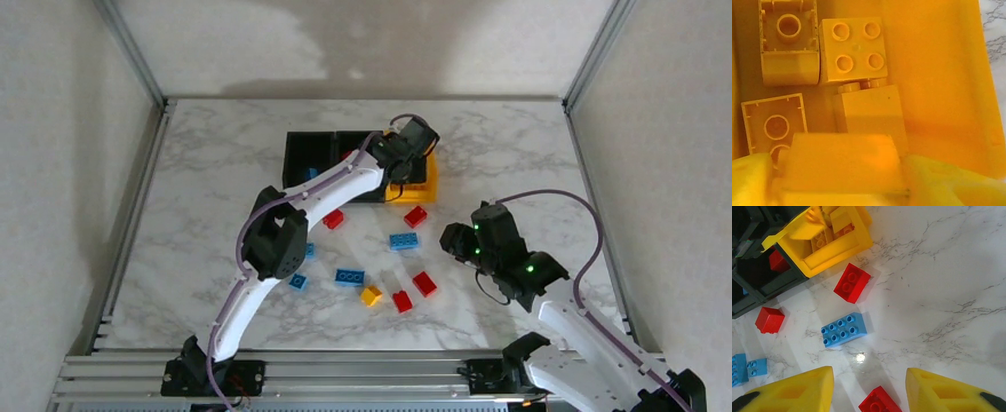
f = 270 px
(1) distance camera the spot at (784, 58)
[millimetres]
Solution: About 142 millimeters.
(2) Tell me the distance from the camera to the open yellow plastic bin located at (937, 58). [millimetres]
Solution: About 137 millimeters.
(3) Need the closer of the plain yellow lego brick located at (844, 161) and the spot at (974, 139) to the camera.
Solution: The plain yellow lego brick located at (844, 161).
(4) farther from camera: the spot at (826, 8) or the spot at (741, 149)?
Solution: The spot at (826, 8).
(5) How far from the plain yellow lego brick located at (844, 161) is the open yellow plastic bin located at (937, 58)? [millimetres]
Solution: About 76 millimeters.
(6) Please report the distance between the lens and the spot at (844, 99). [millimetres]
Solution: About 141 millimeters.
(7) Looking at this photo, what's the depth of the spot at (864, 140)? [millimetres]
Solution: About 100 millimeters.
